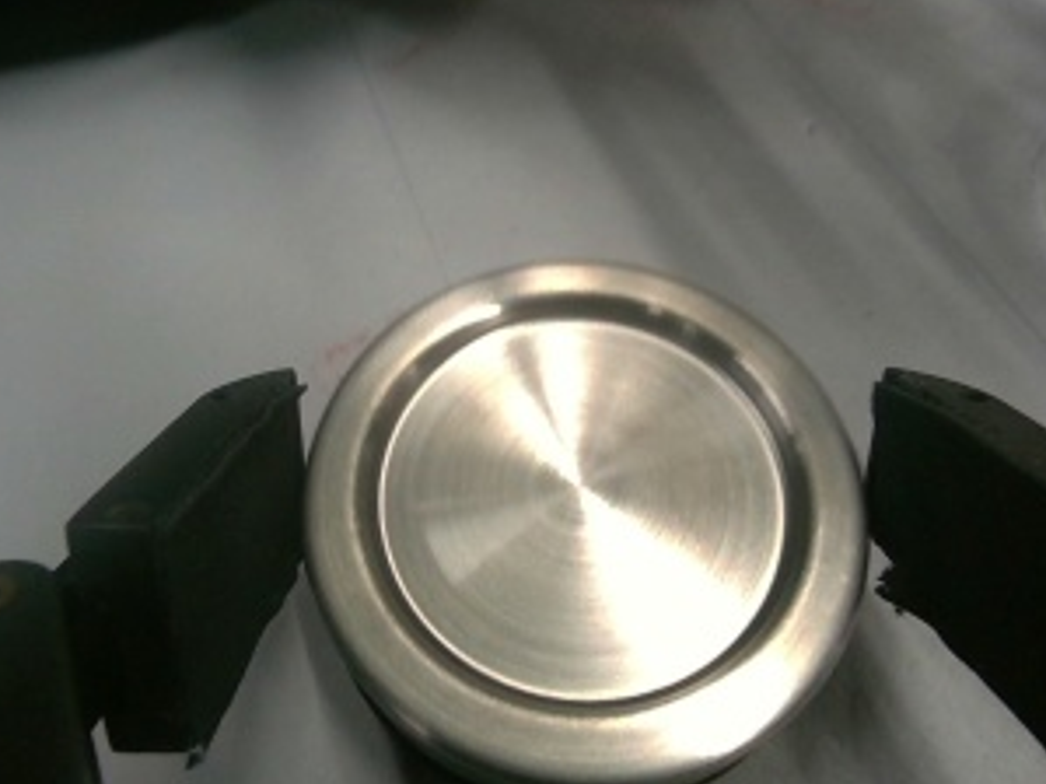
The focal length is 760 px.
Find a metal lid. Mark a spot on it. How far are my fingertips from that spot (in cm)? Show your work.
Where the fingertips would meet: pixel (576, 414), depth ≈ 11.2 cm
Metal lid: pixel (585, 547), depth ≈ 8.1 cm
Forward = object depth - fingertip depth = 8.1 - 11.2 = -3.1 cm
Right of the fingertips ≈ -0.1 cm
Down from the fingertips ≈ 1.2 cm
Total distance = √(forward² + right² + down²) = √((-3.1)² + (-0.1)² + 1.2²) = 3.3 cm
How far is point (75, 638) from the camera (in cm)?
6.1
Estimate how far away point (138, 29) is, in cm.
18.0
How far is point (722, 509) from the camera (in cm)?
8.3
